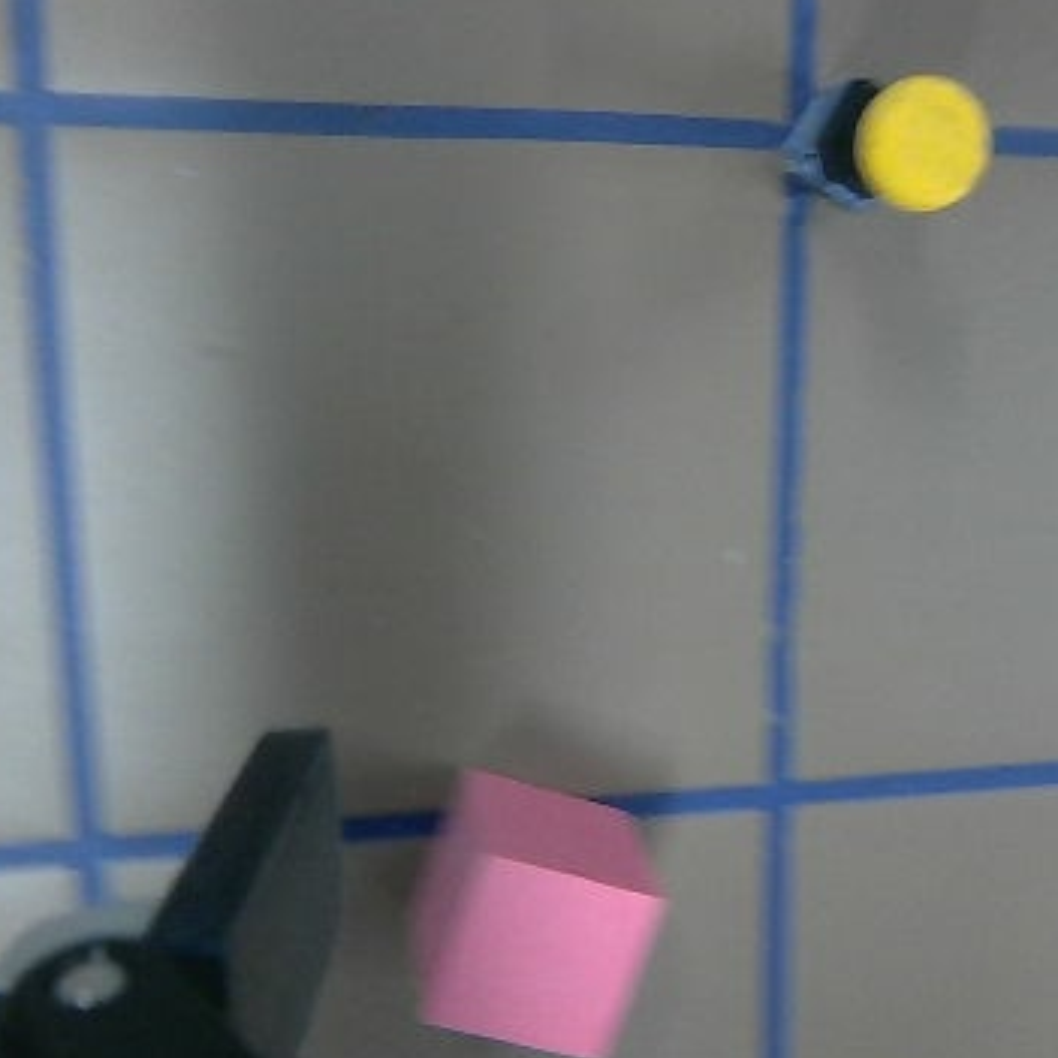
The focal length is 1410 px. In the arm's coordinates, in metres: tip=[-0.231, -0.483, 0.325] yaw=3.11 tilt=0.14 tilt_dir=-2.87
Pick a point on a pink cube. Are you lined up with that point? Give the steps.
Pink cube: at (544, 902)
Where the gripper would land: (586, 377)
Offset right in the picture ≈ -0.020 m
Offset up in the picture ≈ -0.155 m
Picture right, in the arm's axes = (cos(yaw), sin(yaw)) = (cos(3.11), sin(3.11)) = (-1.000, 0.032)
Picture up, in the arm's axes = (-sin(yaw), cos(yaw)) = (-0.032, -1.000)
Move = offset right × picture right + offset up × picture up = -0.020 × (-1.000, 0.032) + (-0.155) × (-0.032, -1.000) = (0.025, 0.154) m
New position = tip + move = (-0.231, -0.483) + (0.025, 0.154) = (-0.206, -0.329) m
Length of the move = √(0.025² + 0.154²) = 0.156 m
Lined up (within 0.02 m)? 0.156 ≥ 0.02, so no
